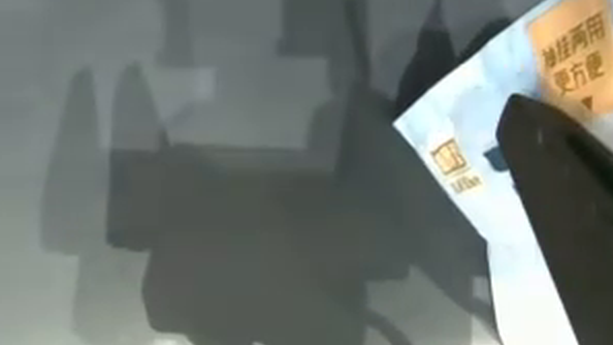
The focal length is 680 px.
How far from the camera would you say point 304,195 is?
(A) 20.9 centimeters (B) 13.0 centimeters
A
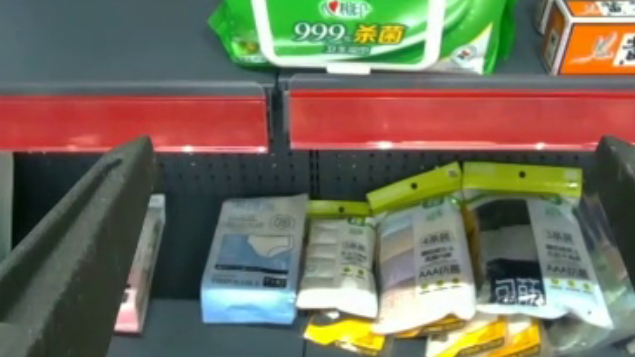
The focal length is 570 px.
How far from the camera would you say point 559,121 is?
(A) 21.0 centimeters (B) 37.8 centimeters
B
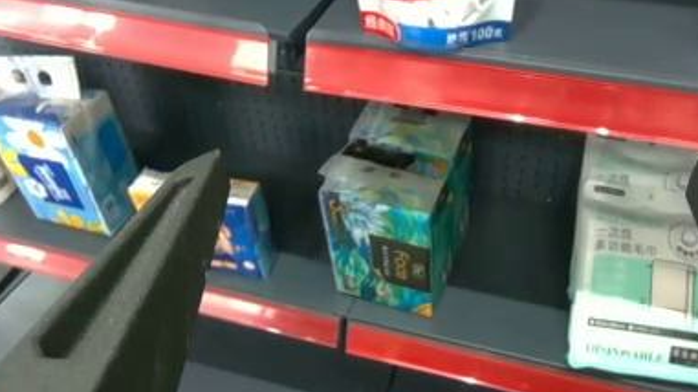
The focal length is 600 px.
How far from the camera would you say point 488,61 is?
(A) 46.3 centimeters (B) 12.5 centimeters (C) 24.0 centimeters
A
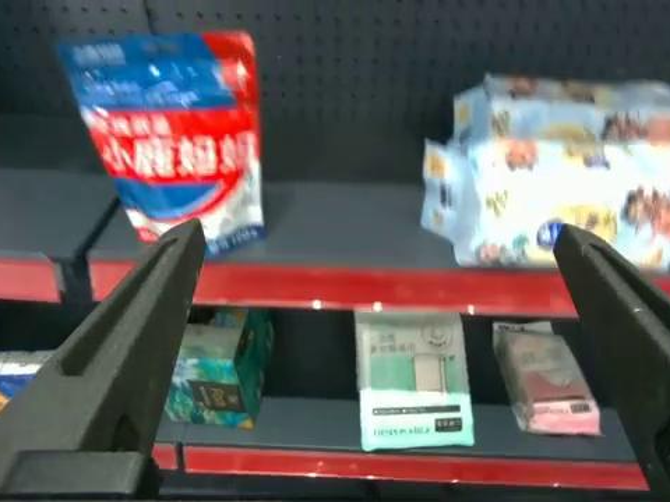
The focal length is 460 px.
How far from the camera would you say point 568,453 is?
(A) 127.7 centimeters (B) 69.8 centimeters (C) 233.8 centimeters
B
